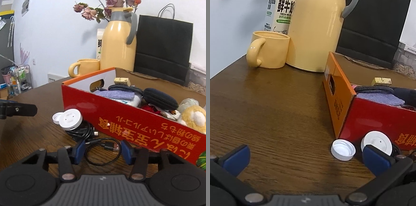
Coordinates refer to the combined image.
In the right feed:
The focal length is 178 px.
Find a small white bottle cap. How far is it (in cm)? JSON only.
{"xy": [343, 150], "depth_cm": 20.5}
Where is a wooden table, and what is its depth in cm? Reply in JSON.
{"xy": [265, 115], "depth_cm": 25.3}
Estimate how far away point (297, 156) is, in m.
0.198
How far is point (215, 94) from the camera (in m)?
0.269
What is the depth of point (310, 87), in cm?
37.0
